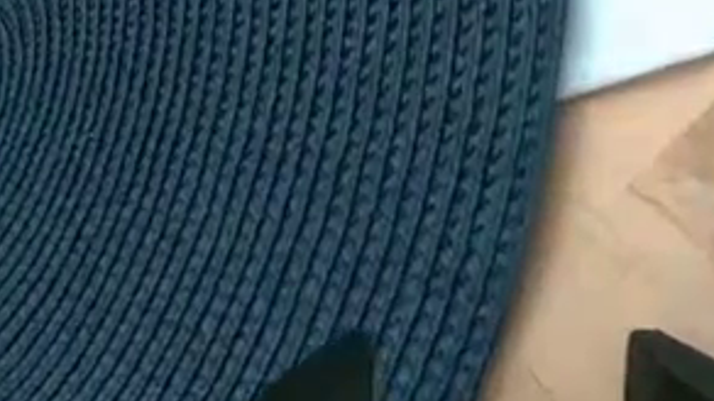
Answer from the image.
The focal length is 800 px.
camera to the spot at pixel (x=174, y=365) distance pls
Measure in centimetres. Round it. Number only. 16
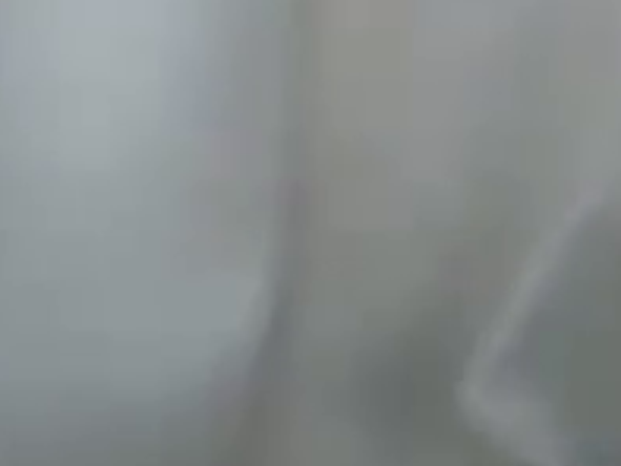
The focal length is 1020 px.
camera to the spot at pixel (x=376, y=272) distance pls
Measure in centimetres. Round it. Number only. 12
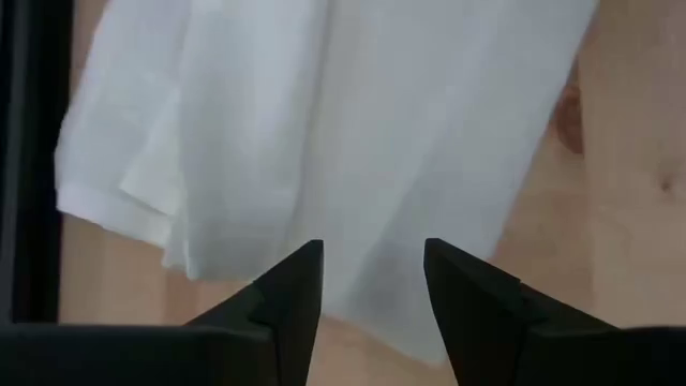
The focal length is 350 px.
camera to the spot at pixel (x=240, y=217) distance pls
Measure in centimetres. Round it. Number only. 15
